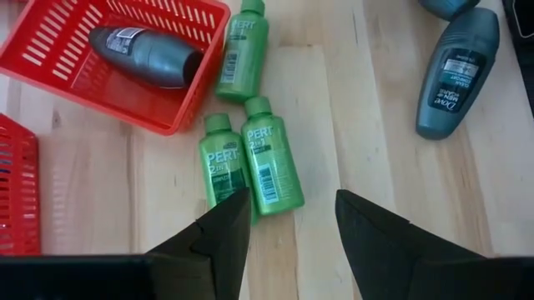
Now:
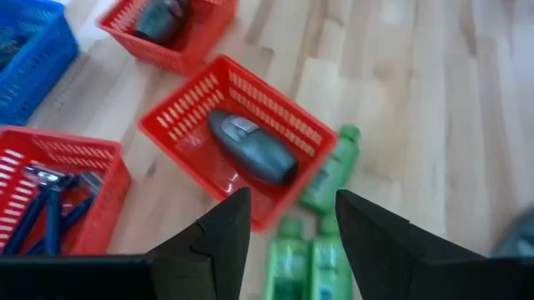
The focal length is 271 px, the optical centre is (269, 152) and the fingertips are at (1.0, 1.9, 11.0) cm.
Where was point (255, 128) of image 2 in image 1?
[139, 32]
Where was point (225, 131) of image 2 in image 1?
[111, 47]
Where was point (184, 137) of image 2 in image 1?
[76, 73]
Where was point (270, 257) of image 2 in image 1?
[202, 158]
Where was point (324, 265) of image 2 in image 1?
[259, 146]
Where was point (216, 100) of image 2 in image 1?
[93, 18]
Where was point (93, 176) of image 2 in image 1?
out of view
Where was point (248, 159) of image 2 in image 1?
[143, 68]
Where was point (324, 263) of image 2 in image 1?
[258, 145]
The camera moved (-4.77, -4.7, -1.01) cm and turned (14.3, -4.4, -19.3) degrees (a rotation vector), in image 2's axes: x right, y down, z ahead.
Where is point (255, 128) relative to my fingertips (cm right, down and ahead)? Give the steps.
Same point in image 1: (139, 32)
Lens distortion: small
With the camera's turn undone = (139, 32) rotated by (-14.3, 4.4, 19.3) degrees = (204, 79)
Disparity in x = 204 - 255 = -51 px
Pixels from centre = 204 - 269 = -65 px
Depth = (focal length * move right - pixels from centre * move ahead) / disparity = (271 * (-4.77) - (-65) * (-1.01)) / (-51) = (-1292.67 - 65.65) / (-51) = -1358.32 / (-51) = 26.6 cm
Right of the camera = (x - centre x) * depth / focal length = (255 - 269) * 26.6 / 271 = -1.4 cm
Down from the camera = (y - centre y) * depth / focal length = (128 - 152) * 26.6 / 271 = -2.4 cm
From the fingertips = (right, down, depth) - fingertips = (-1.4, -2.4, 26.6) - (1.0, 1.9, 11.0) = (-2.4, -4.3, 15.6) cm
Is that point where the fingertips would close? no
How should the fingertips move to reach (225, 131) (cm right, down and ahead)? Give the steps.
Same point in image 1: (111, 47)
Lens distortion: small
With the camera's turn undone = (111, 47) rotated by (-14.3, 4.4, 19.3) degrees = (176, 83)
Disparity in x = 176 - 225 = -49 px
Pixels from centre = 176 - 269 = -93 px
Depth = (focal length * move right - pixels from centre * move ahead) / disparity = (271 * (-4.77) - (-93) * (-1.01)) / (-49) = (-1292.67 - 93.93) / (-49) = -1386.6 / (-49) = 28.3 cm
Right of the camera = (x - centre x) * depth / focal length = (225 - 269) * 28.3 / 271 = -4.6 cm
Down from the camera = (y - centre y) * depth / focal length = (131 - 152) * 28.3 / 271 = -2.2 cm
From the fingertips = (right, down, depth) - fingertips = (-4.6, -2.2, 28.3) - (1.0, 1.9, 11.0) = (-5.6, -4.1, 17.3) cm
Is that point where the fingertips would close? no
